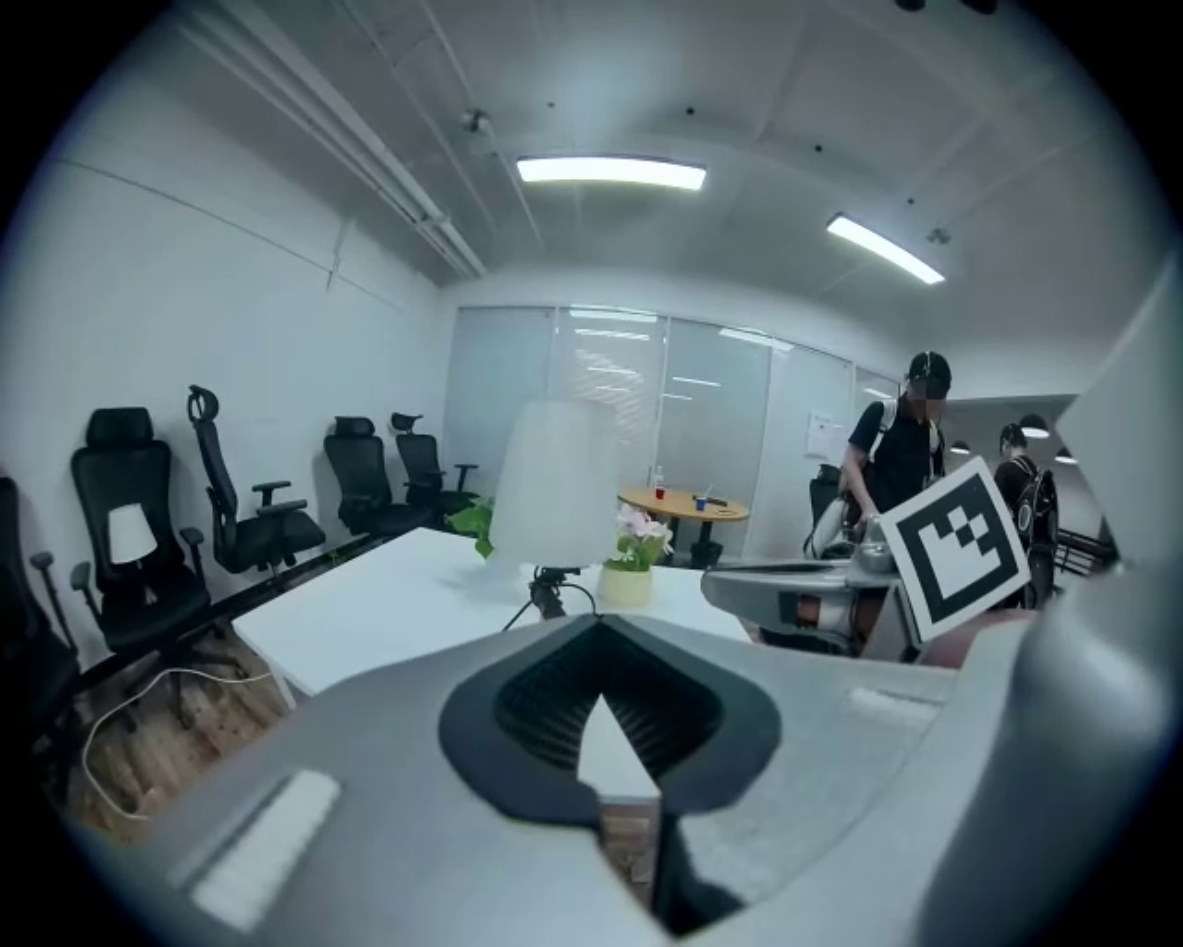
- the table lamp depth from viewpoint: 10.4 in
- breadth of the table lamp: 5.0 in
